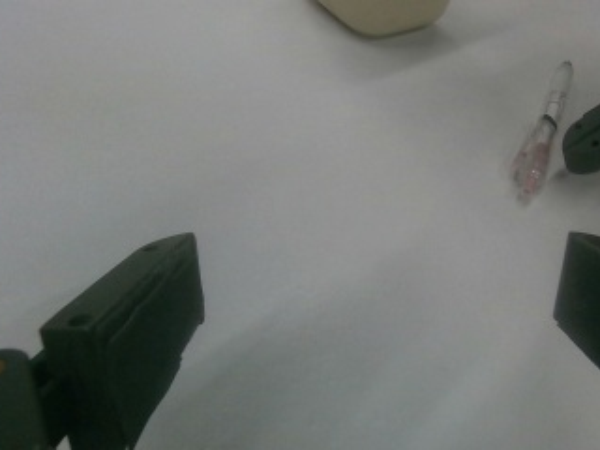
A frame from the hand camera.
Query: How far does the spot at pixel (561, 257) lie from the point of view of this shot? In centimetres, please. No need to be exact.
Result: I'd estimate 16 cm.
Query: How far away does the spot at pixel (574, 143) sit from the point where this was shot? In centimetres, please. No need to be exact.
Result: That's 17 cm.
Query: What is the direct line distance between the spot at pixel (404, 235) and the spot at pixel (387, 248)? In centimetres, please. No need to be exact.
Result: roughly 1 cm
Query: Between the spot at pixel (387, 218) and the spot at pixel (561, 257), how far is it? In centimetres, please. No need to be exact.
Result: The distance is about 8 cm.
